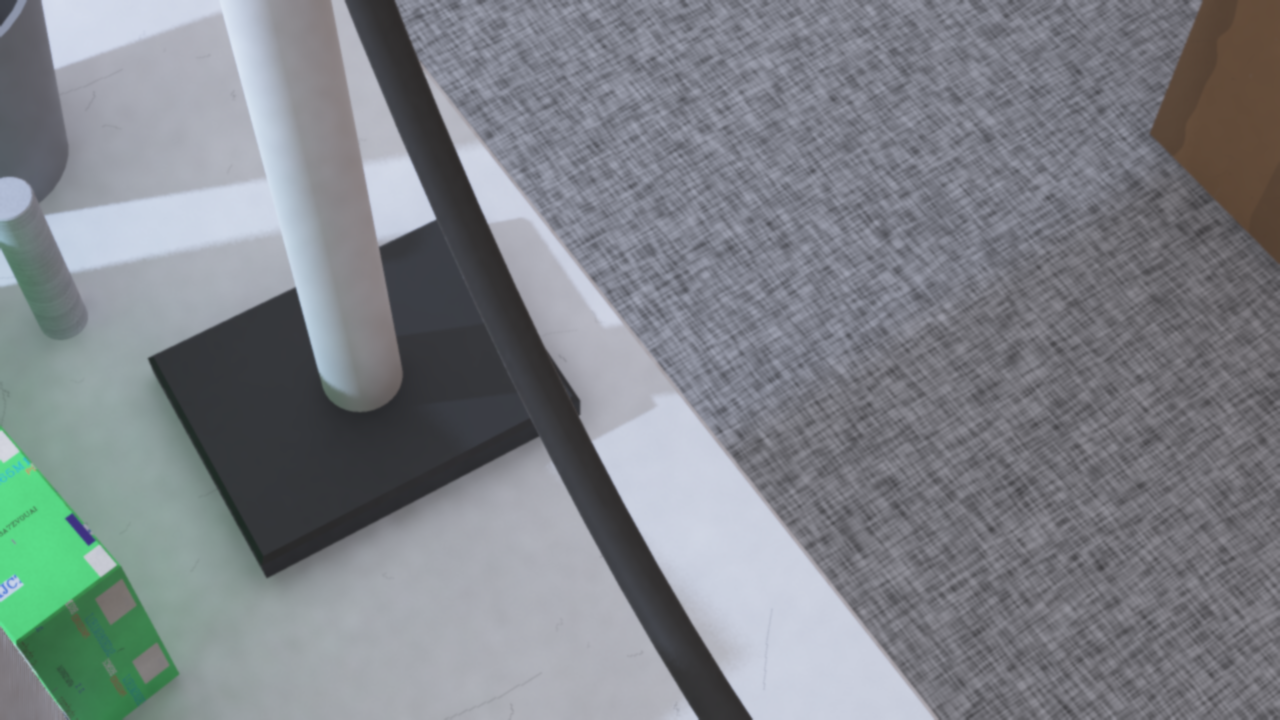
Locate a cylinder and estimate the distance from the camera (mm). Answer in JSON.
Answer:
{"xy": [38, 262], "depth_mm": 677}

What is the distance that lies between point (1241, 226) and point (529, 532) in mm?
1141

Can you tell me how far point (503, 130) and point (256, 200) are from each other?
3.177ft

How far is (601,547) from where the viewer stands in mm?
450

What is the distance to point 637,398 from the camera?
2.337ft

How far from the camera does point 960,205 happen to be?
1.678 m

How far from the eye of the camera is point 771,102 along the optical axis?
5.673 ft

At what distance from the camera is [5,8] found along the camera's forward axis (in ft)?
2.394

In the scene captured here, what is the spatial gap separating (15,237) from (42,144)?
0.077 m

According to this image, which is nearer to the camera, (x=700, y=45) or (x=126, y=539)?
(x=126, y=539)

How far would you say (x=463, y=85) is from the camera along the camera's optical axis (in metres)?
1.734

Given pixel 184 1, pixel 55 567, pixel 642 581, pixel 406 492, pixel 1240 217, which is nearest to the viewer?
pixel 642 581

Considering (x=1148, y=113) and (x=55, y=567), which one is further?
(x=1148, y=113)

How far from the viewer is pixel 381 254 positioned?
0.724 metres

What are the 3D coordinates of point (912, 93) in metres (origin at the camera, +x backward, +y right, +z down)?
(-1.736, 0.241, -0.235)

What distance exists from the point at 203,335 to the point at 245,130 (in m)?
0.103

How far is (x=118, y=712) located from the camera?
64.4cm

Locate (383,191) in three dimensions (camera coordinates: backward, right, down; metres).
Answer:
(-0.756, -0.099, -0.065)
